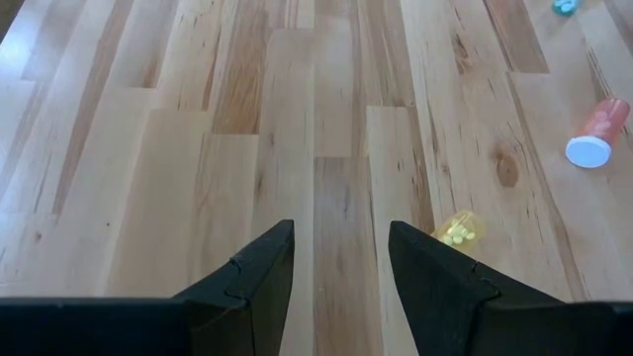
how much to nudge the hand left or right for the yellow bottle The off-center distance of the yellow bottle from the gripper centerline is 88 mm right.
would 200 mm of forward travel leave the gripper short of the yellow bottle no
